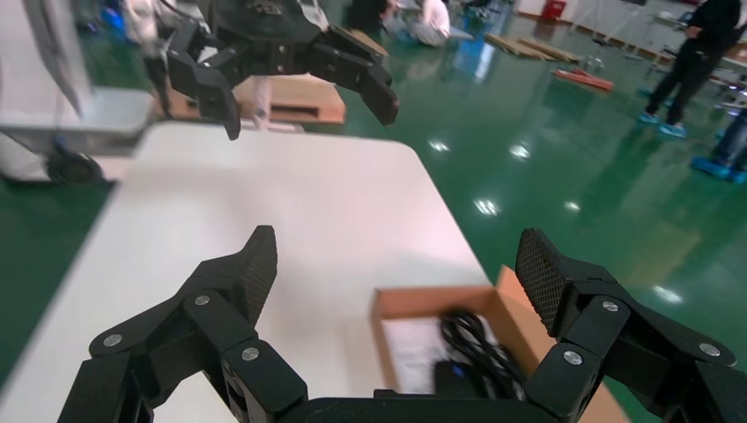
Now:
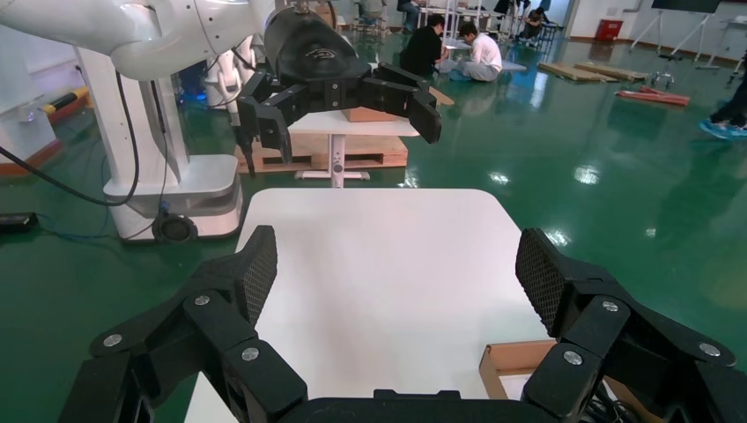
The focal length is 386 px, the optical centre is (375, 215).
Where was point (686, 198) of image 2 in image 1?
[600, 176]
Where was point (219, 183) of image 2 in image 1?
[129, 122]
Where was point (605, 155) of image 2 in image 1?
[538, 131]
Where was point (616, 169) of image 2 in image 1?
[545, 145]
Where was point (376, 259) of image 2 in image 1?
[281, 204]
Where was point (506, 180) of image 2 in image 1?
[445, 148]
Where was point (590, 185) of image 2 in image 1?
[522, 158]
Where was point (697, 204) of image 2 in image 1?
[608, 182]
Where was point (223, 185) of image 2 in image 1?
[133, 124]
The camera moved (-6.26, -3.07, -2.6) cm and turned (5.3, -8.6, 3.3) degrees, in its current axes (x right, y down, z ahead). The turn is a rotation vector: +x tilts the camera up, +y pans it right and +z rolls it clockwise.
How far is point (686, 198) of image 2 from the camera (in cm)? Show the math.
In image 1: (600, 176)
Lens distortion: small
Corrected for the turn = (600, 176) rotated by (-5.3, 8.6, -3.3) degrees = (682, 194)
Shift in x = 682 − 686 = -4 px, too small to triangulate
Depth ≈ 240.4 cm
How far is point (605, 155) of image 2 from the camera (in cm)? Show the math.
In image 1: (538, 131)
Lens distortion: small
Corrected for the turn = (538, 131) rotated by (-5.3, 8.6, -3.3) degrees = (603, 151)
Shift in y = 151 − 155 = -4 px, too small to triangulate
Depth ≈ 289.7 cm
